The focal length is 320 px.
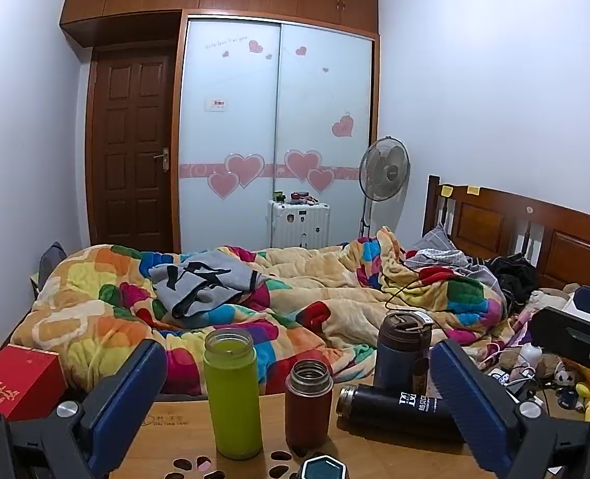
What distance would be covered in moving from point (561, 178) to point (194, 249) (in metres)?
2.303

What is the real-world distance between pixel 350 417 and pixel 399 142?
1884 mm

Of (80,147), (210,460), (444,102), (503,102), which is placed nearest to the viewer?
(210,460)

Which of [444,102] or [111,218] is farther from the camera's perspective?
[111,218]

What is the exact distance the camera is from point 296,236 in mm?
1984

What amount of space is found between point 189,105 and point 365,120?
53.42 inches

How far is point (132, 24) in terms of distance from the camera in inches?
71.46

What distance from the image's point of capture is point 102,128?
233.0cm

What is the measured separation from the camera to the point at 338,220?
99.18 inches

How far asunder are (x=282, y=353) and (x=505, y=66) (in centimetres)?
162.6

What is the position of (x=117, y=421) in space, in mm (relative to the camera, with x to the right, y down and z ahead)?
(-55, 55, 74)

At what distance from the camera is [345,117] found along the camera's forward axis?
92.09 inches

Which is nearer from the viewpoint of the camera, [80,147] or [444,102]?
[444,102]

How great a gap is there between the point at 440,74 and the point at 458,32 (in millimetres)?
316

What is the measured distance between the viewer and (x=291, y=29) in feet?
6.679

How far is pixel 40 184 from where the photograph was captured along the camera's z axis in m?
1.658

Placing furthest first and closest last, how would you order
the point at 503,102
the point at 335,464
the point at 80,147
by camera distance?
1. the point at 80,147
2. the point at 503,102
3. the point at 335,464

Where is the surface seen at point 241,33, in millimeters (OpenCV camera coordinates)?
(-396, -1516, 1962)

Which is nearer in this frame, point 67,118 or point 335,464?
point 335,464

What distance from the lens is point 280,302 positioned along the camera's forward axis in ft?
3.082

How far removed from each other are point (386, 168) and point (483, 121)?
714mm

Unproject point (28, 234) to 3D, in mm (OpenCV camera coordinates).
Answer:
(-1688, -52, 1495)

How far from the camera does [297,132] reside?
2278mm
